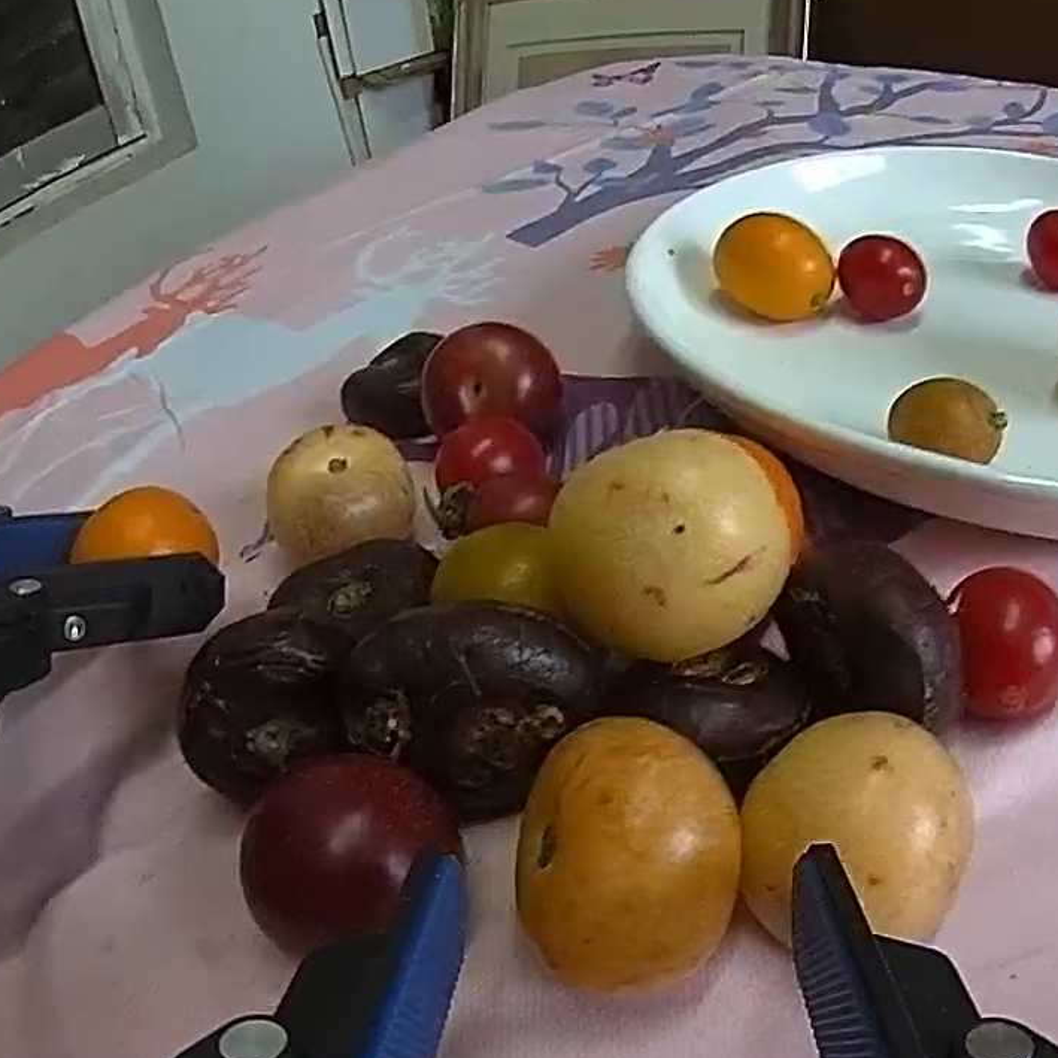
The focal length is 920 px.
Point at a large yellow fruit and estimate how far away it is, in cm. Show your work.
Position in the image: (672, 543)
Opposite edges: (558, 584), (782, 509)
Apparent span = sqrt((782 - 558)^2 + (584 - 509)^2) = 236 px
Physical span ≈ 4.1 cm
Distance = focal length * physical span / apparent span = 920 * 4.1 / 236 = 16.0 cm
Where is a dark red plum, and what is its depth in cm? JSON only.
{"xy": [346, 849], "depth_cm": 13.7}
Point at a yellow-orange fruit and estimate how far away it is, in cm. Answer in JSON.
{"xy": [627, 854], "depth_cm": 12.7}
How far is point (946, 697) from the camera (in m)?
0.155
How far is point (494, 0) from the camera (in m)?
1.266
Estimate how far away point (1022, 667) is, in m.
0.164
